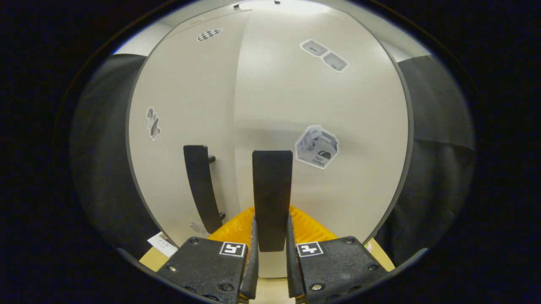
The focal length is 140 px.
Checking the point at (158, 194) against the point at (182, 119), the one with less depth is the point at (182, 119).
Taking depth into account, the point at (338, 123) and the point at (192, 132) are 171 mm apart.
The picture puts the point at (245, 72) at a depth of 125 mm.
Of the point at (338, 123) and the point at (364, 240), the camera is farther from the point at (364, 240).
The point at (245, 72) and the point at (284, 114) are 73 mm apart.
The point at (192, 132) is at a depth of 144 mm.
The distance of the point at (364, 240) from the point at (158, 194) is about 411 mm.
